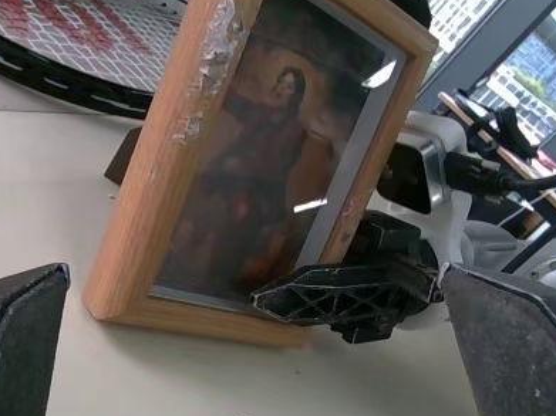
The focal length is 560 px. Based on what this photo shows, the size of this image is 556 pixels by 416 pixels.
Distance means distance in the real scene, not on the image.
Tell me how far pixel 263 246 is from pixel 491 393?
0.176 meters

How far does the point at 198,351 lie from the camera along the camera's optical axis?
0.766 ft

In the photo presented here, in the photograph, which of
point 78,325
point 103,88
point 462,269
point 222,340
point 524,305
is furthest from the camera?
point 103,88

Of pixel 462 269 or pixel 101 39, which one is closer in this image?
pixel 462 269

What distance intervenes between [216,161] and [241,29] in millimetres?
52

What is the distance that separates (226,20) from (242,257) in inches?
4.01

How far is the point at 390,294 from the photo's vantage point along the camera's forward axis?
0.277m

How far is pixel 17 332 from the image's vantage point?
0.072 m

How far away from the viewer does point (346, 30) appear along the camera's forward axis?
25.5 cm

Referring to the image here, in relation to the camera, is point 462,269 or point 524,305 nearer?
point 524,305

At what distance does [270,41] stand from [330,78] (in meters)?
0.040

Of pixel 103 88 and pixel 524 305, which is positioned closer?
pixel 524 305

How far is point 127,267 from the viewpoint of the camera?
0.205 m

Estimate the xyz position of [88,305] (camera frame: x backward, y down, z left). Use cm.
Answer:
(-21.0, 3.8, 7.4)

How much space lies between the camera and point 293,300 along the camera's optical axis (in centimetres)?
25.9

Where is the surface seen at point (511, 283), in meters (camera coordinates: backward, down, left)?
(-0.091, 0.012, -0.036)

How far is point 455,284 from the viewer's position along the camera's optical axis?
0.106m

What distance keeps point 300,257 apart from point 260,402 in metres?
0.073

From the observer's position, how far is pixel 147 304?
21.5 centimetres

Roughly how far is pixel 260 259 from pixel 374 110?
0.090 m

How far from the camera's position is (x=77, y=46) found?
1.205 ft

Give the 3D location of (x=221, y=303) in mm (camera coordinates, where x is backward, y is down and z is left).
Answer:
(-247, 42, 25)

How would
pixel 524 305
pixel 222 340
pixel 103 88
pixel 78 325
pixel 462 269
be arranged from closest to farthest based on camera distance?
pixel 524 305, pixel 462 269, pixel 78 325, pixel 222 340, pixel 103 88
